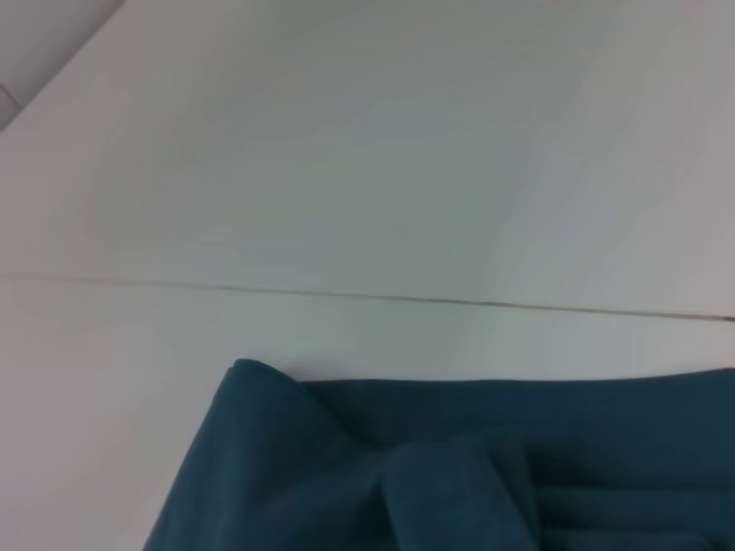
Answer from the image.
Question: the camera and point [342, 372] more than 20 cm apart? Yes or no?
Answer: yes

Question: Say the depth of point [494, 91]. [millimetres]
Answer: 476 mm

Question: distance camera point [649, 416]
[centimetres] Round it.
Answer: 28 cm

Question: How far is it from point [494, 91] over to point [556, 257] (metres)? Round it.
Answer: 0.17 m

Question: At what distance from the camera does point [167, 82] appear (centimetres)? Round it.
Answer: 68 cm

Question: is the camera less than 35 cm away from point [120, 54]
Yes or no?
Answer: no

